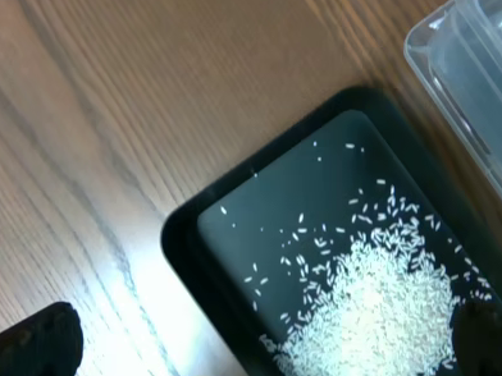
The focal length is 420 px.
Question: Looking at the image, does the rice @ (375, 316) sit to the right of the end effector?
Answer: yes

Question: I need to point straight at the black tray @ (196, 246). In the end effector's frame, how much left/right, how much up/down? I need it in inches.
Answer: 2.0 to the left, then 4.8 down

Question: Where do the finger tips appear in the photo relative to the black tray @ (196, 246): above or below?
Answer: below

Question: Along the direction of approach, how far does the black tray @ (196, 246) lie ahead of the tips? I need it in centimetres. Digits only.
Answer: 19.8

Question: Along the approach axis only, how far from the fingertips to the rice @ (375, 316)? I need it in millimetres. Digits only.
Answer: 166

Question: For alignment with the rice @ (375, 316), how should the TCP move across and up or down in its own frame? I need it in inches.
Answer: 3.4 to the right, then 6.4 down

